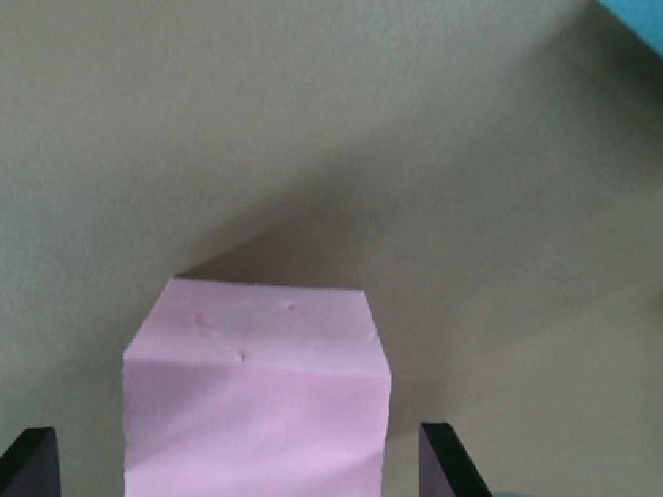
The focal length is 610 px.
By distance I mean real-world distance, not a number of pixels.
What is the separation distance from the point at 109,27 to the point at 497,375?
0.165m

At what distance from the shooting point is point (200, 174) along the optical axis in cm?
18.7

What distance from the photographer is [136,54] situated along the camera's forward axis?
17.6cm

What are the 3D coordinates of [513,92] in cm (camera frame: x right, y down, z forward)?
(5.4, -4.7, 18.6)

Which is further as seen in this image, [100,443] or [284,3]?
[100,443]

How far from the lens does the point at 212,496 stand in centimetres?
14.3

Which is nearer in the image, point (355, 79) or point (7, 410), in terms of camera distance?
point (355, 79)

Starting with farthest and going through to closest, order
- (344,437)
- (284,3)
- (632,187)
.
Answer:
(632,187)
(284,3)
(344,437)

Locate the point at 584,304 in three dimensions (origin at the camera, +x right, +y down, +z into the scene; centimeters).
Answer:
(8.1, 1.8, 20.4)

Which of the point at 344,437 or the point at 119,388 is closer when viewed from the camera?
the point at 344,437

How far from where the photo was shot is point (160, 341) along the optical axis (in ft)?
0.477

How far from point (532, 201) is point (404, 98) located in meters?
0.051

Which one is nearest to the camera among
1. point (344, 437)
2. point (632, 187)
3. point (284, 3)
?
point (344, 437)

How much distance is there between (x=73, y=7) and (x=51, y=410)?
13.3cm

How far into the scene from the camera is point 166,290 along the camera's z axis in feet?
0.603

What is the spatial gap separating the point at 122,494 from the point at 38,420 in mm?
40

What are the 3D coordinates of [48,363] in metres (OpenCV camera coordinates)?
(-0.096, 0.039, 0.201)

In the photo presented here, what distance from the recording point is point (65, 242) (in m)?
0.191

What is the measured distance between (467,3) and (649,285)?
0.106m

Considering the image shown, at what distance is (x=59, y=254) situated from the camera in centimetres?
19.1

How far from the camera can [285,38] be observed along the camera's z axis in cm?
17.8

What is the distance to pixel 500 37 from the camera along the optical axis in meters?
0.181

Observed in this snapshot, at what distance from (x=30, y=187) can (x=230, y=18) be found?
0.082 meters
